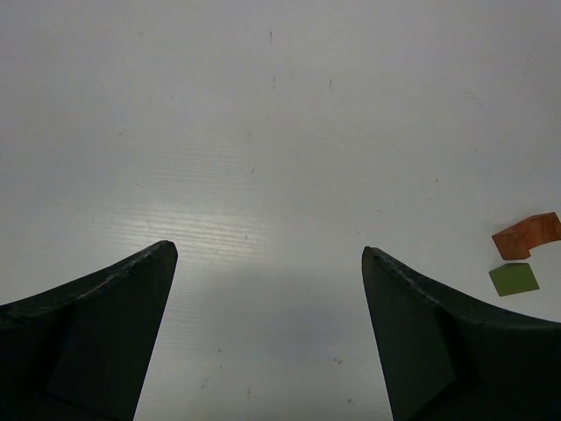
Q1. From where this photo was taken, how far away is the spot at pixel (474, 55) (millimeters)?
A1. Approx. 414 millimeters

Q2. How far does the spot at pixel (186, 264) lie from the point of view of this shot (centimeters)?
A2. Approx. 34.0 centimeters

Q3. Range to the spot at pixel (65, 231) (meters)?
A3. Approx. 0.331 meters

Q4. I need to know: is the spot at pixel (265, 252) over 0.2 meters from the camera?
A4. Yes

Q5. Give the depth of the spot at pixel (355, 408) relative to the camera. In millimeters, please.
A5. Approx. 338 millimeters

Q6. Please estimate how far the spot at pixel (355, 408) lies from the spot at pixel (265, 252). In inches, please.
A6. Approx. 7.0 inches

